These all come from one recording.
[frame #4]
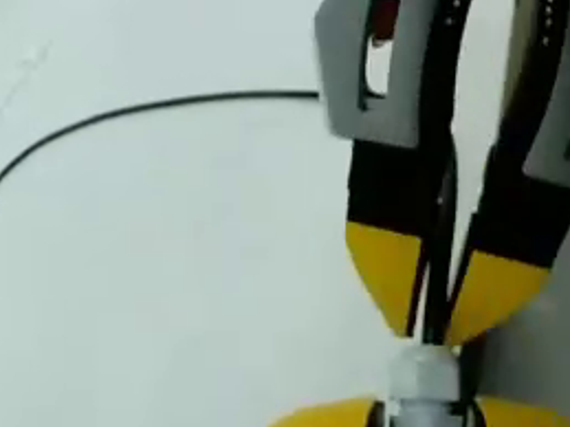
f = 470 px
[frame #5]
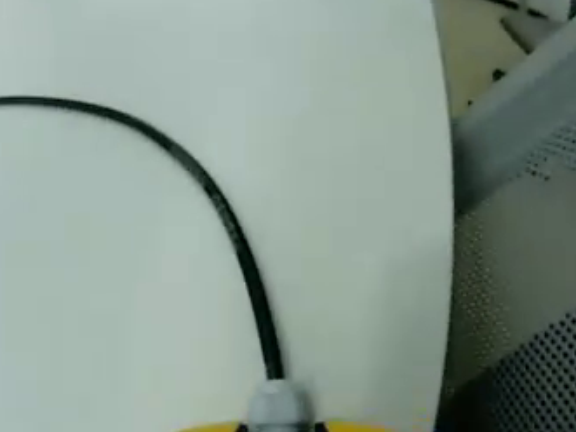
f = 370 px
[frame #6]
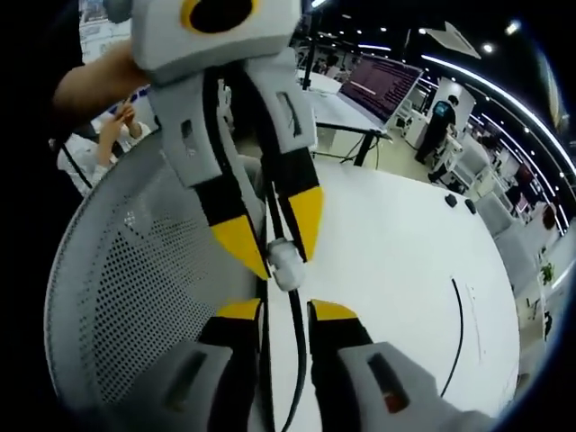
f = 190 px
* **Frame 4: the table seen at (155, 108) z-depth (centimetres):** 41.3
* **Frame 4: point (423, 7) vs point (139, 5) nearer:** point (423, 7)
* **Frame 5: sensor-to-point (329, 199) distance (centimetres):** 15.2
